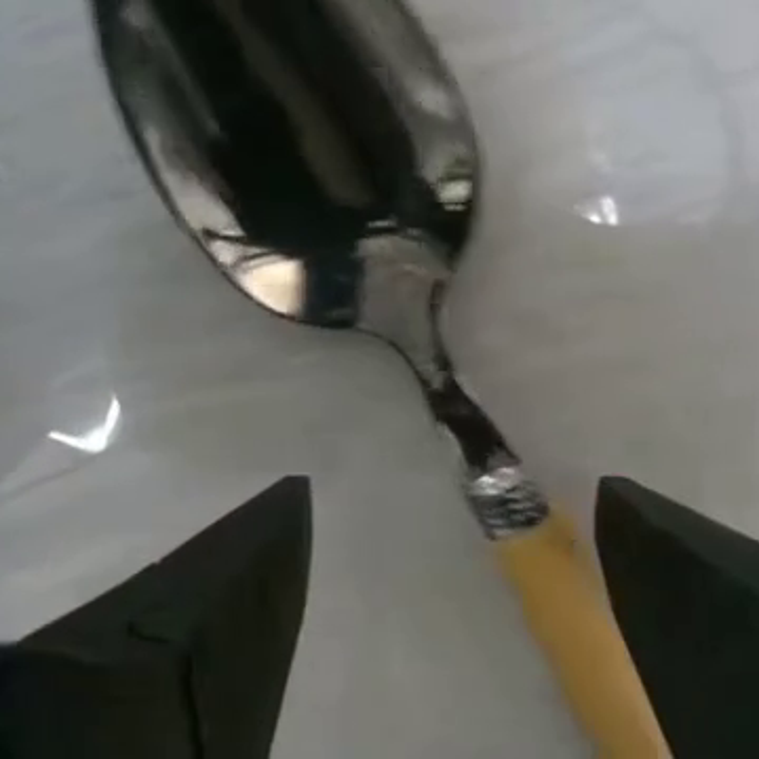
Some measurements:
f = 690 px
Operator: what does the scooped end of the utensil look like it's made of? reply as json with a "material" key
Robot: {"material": "metal"}
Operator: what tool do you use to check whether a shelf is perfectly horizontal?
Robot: a spirit level
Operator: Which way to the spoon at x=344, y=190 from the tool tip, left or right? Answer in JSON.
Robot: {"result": "left"}
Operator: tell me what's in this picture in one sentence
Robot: a shiny spoon with a yellow handle lies on a pale, glossy surface, with two dark gripper jaws at the bottom of the view.
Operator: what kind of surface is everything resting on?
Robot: a glossy, pale grey surface
